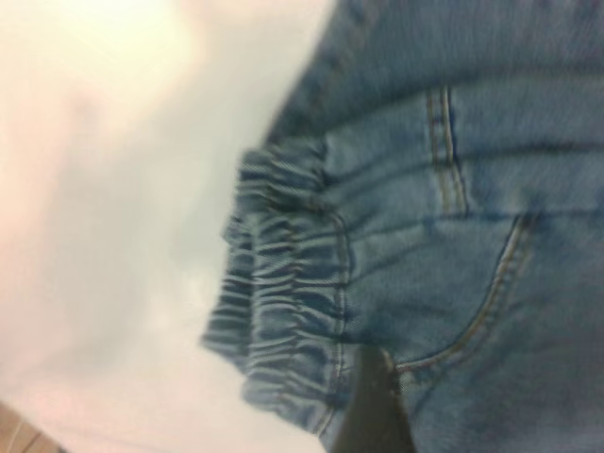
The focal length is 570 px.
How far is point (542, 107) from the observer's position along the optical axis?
0.274 m

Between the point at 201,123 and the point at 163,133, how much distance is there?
0.075 ft

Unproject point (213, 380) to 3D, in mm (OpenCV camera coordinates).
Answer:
(-50, 89, 344)

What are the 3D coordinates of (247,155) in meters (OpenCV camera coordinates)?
(-0.027, -0.041, 0.307)

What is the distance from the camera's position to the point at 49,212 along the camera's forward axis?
342 mm

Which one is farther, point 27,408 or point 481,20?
point 27,408

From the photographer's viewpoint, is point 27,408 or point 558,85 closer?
point 558,85

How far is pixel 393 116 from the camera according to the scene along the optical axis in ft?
0.946

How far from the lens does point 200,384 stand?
0.346m

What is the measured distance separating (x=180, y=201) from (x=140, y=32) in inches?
3.66

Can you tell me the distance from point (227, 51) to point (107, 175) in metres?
0.099

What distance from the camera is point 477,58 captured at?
0.278m

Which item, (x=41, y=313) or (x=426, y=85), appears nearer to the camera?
(x=426, y=85)

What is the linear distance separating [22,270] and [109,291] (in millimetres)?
57

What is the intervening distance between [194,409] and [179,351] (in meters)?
0.037

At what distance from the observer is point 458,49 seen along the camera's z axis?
11.01 inches

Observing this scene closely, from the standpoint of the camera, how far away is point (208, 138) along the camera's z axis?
317 millimetres

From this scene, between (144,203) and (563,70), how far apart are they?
0.751ft

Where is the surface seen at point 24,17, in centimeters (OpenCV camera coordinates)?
(-15.1, -11.8, 32.0)

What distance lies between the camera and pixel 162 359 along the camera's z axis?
34.7cm

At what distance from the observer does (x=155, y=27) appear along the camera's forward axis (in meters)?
0.309
